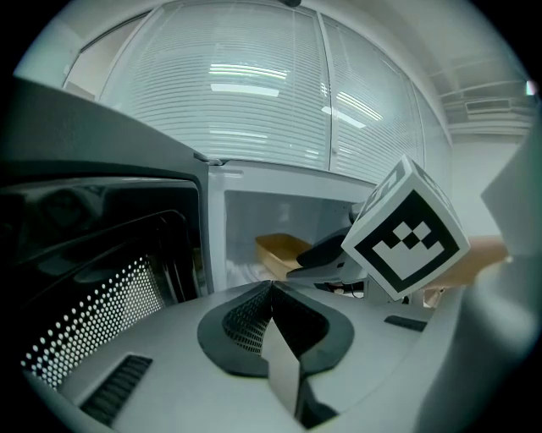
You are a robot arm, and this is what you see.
the surface at 308,170 camera range ... 13.1 centimetres
the surface at 352,179 depth ... 14.2 centimetres
the surface at 261,170 depth (from camera) ... 12.3 centimetres
range the surface at 229,117 to the surface at 308,170 ... 42.7 centimetres
the surface at 352,179 to the surface at 197,193 straight line ... 17.0 centimetres
the surface at 197,193 range from camera ... 8.7 centimetres
further back: the surface at 190,165 or the surface at 229,117 ... the surface at 229,117
